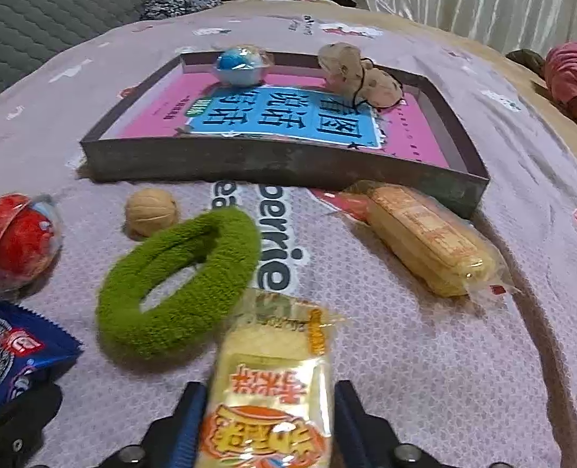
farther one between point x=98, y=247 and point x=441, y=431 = Point x=98, y=247.
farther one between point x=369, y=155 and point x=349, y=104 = Point x=349, y=104.
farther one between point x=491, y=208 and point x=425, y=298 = Point x=491, y=208.
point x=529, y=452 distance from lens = 3.7 inches.
